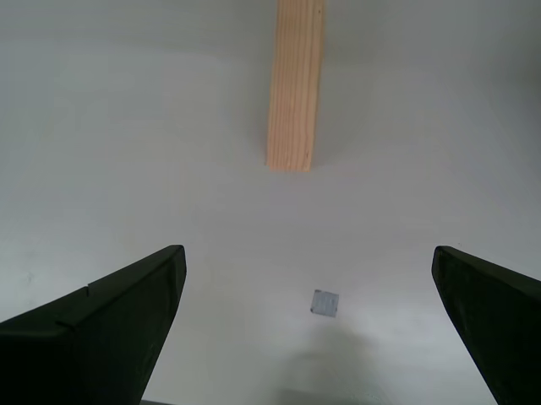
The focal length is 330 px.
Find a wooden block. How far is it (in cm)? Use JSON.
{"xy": [301, 17], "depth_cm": 23.4}
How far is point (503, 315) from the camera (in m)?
0.077
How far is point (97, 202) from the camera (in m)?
0.333
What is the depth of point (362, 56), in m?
0.293
